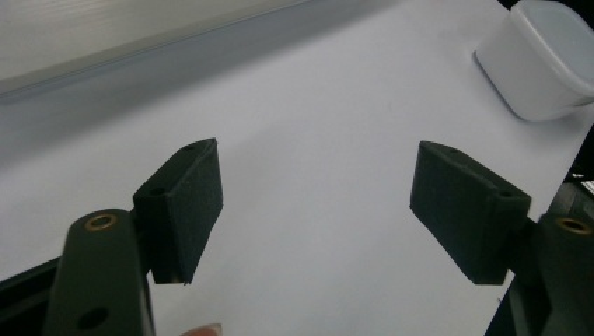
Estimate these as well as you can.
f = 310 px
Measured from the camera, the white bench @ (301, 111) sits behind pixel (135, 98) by 41 millimetres.
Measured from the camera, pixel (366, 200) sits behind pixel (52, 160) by 56 millimetres.
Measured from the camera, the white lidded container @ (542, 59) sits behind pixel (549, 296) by 242 millimetres.
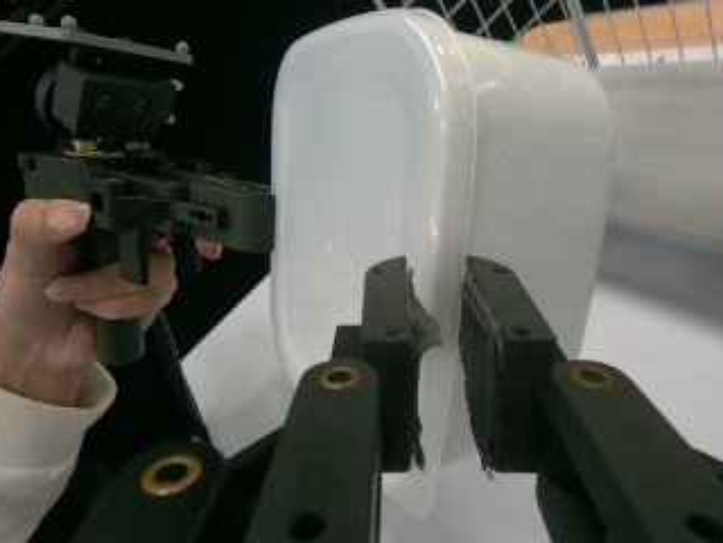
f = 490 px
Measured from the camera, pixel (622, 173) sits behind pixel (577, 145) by 201 millimetres.
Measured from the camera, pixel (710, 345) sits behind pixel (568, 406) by 170 millimetres.
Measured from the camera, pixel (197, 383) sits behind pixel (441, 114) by 396 millimetres.
